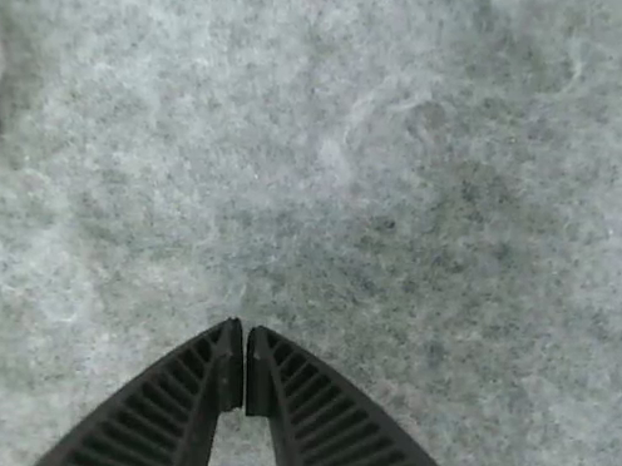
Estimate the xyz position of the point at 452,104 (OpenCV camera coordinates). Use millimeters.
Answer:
(36, -33, 147)

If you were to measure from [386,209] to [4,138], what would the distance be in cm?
9.4

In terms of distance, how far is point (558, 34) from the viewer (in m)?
0.151

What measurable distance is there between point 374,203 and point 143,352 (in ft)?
0.224

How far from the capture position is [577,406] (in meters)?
0.152

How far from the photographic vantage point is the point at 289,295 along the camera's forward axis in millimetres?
141

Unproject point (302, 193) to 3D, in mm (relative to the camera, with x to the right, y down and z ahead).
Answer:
(-2, -10, 142)

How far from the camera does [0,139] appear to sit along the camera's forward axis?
5.18 inches

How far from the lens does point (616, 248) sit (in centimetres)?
15.4

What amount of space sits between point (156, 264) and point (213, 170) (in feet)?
0.089

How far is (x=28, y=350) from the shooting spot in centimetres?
13.2

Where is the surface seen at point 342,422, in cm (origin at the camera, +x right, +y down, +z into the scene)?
(0.6, 3.3, 9.7)

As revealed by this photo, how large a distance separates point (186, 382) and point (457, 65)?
0.102 metres

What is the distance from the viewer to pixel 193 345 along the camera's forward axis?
115mm

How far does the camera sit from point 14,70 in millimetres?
132

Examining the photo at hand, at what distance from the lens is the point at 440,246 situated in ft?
0.481

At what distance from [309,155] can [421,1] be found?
0.158 feet

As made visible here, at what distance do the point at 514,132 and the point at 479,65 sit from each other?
0.019 meters
